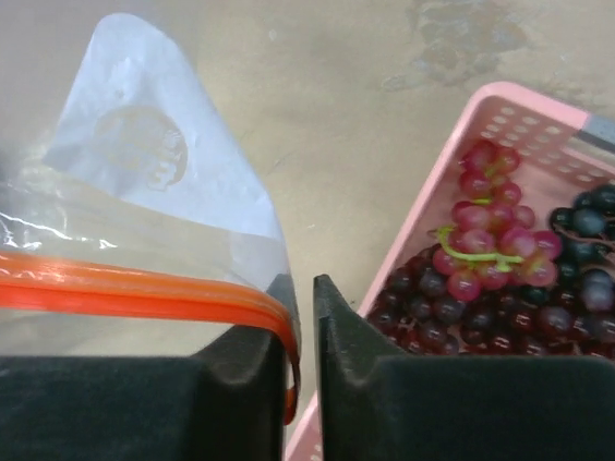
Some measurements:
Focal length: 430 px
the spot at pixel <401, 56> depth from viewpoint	0.349 meters
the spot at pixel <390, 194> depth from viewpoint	0.345 meters
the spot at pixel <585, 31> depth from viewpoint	0.326 meters
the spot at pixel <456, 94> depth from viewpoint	0.340 meters
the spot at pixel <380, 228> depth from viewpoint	0.345 meters
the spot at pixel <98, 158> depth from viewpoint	0.388 meters
